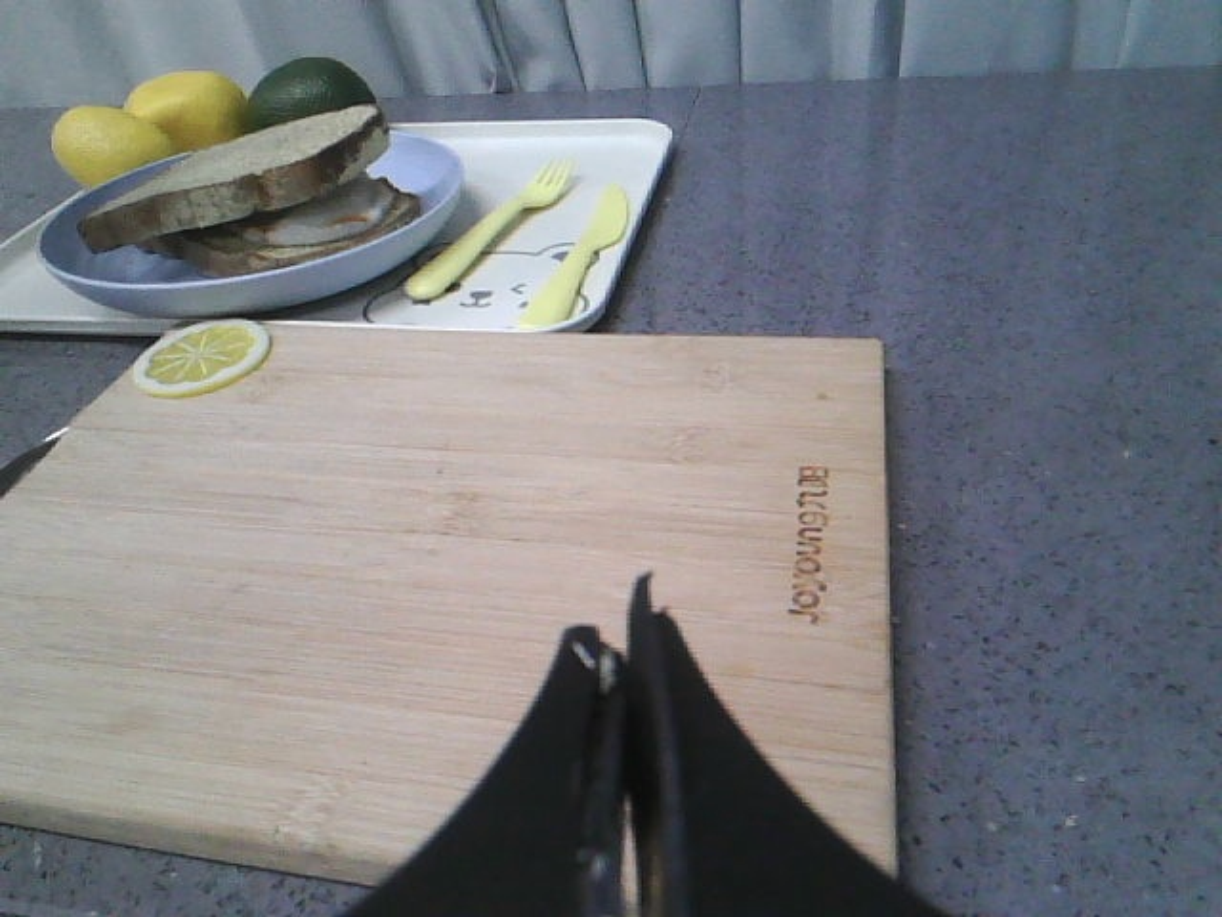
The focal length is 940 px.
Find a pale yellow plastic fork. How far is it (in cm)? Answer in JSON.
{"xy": [430, 281], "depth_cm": 47.8}
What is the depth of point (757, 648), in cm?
26.7
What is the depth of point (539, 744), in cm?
8.5
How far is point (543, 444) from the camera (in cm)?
35.2
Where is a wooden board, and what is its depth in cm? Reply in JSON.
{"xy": [294, 587], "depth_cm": 30.6}
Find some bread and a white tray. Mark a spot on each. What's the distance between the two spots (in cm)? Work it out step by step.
Bread: at (277, 167), depth ≈ 44.3 cm
White tray: at (621, 151), depth ≈ 60.7 cm
Offset in the image plane ≈ 17.3 cm
Depth offset = 60.7 − 44.3 = 16.4 cm
Distance = √(offset in the image plane² + depth offset²) = √(17.3² + 16.4²) = 23.8 cm
